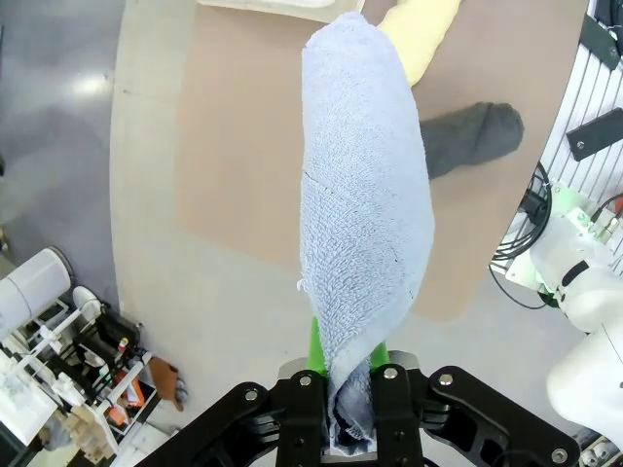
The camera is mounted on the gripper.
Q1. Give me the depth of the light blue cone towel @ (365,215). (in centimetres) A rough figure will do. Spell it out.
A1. Fourteen centimetres

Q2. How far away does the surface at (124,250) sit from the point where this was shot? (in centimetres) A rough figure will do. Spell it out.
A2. Two hundred four centimetres

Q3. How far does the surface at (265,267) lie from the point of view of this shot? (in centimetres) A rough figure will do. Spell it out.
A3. One hundred seventy-six centimetres

